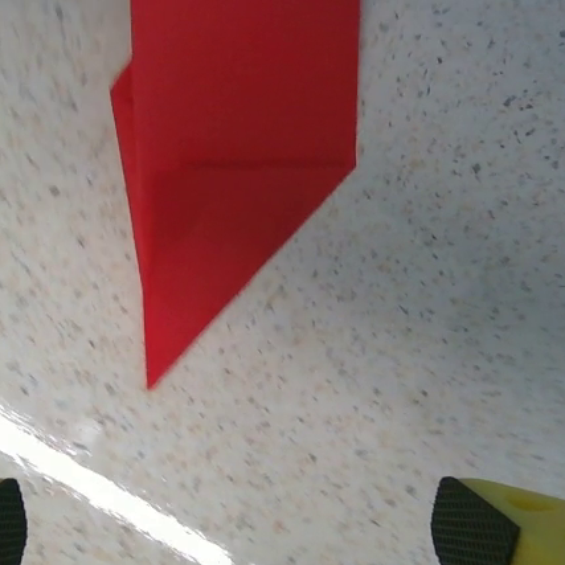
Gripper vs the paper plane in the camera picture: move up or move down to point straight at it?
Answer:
up
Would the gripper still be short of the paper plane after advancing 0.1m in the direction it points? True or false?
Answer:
true
